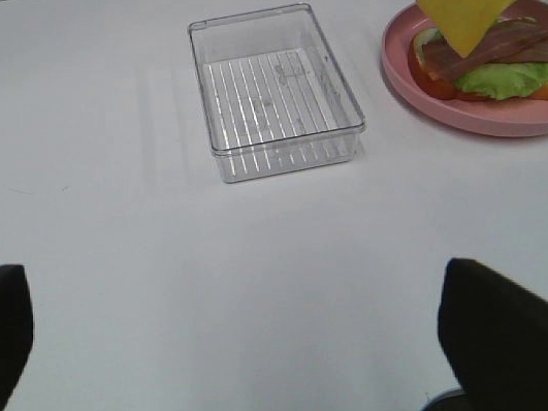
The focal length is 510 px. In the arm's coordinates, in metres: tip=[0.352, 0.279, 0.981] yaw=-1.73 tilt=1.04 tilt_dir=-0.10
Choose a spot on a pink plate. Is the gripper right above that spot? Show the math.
Pink plate: at (516, 116)
Where the gripper would land: below the picture
Gap right in the picture ≈ 0.245 m
Gap up in the picture ≈ 0.281 m
Picture right, in the arm's axes = (cos(yaw), sin(yaw)) = (cos(-1.73), sin(-1.73)) = (-0.159, -0.987)
Picture up, in the arm's axes = (-sin(yaw), cos(yaw)) = (0.987, -0.159)
Move = gap right · picture right + gap up · picture up = 0.245 · (-0.159, -0.987) + 0.281 · (0.987, -0.159) = (0.238, -0.286) m
Goal = tip + move = (0.352, 0.279) + (0.238, -0.286) = (0.590, -0.007) m
Distance to move = √(0.238² + (-0.286)²) = 0.372 m
Lined up (within 0.02 m)? 0.372 ≥ 0.02, so no
